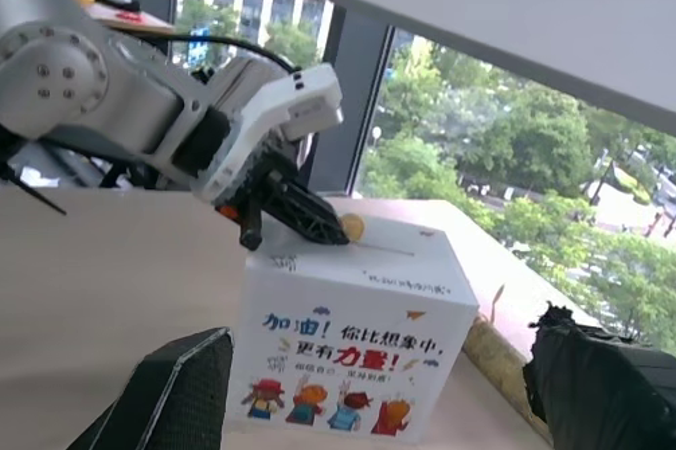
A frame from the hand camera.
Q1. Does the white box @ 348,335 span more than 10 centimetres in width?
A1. yep

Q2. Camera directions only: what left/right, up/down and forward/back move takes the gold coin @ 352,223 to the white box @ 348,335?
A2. 0.5 centimetres to the left; 8.8 centimetres down; 4.0 centimetres back

